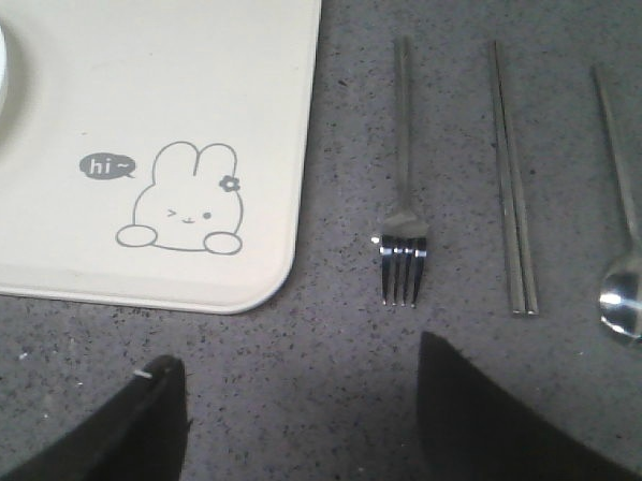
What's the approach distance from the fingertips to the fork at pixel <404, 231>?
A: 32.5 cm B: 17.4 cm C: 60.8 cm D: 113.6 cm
B

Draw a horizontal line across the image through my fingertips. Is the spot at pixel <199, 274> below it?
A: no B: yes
A

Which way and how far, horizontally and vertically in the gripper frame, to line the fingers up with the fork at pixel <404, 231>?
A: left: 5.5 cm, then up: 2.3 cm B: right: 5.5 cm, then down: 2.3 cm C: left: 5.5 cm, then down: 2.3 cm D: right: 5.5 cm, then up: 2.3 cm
B

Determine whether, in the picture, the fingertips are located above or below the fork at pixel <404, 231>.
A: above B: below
B

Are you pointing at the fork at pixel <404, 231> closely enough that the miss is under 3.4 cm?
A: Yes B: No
B

